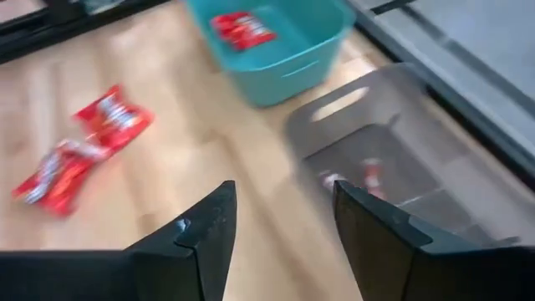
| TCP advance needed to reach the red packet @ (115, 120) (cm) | 22 |
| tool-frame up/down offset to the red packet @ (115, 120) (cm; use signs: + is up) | -3 |
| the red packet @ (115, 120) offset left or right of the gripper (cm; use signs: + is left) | +19 |
